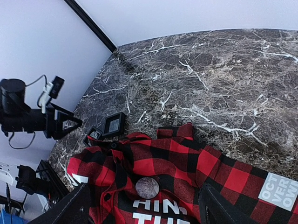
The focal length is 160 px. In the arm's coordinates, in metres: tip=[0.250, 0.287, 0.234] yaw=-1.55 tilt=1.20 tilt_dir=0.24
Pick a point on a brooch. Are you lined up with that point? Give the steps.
Brooch: pixel (147, 187)
Going straight down, the gripper lands at: (205, 208)
Gap right in the picture ≈ -0.089 m
Gap up in the picture ≈ 0.046 m
Picture right, in the arm's axes = (cos(yaw), sin(yaw)) = (cos(-1.55), sin(-1.55)) = (0.021, -1.000)
Picture up, in the arm's axes = (-sin(yaw), cos(yaw)) = (1.000, 0.021)
Move = gap right × picture right + gap up × picture up = -0.089 × (0.021, -1.000) + 0.046 × (1.000, 0.021) = (0.044, 0.090) m
Goal = tip + move = (0.250, 0.287) + (0.044, 0.090) = (0.294, 0.377) m
Distance to move = √(0.044² + 0.090²) = 0.100 m
Lined up (within 0.02 m)? 0.100 ≥ 0.02, so no
